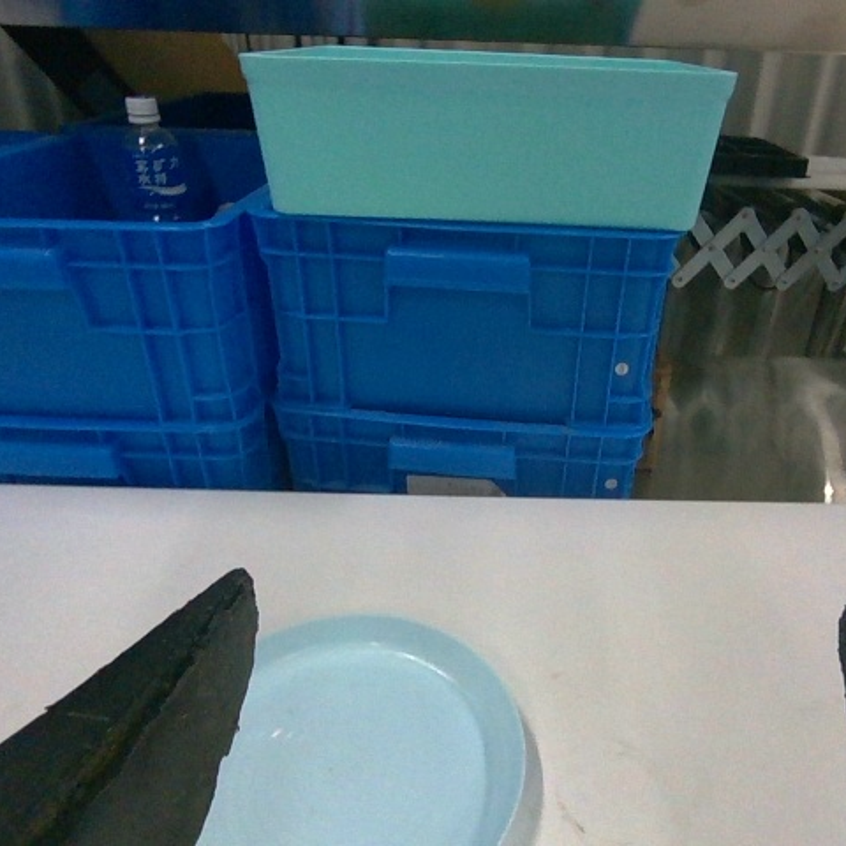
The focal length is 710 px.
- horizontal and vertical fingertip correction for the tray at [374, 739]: 6.8 centimetres to the left, 25.2 centimetres down
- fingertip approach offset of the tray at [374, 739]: 16.3 centimetres
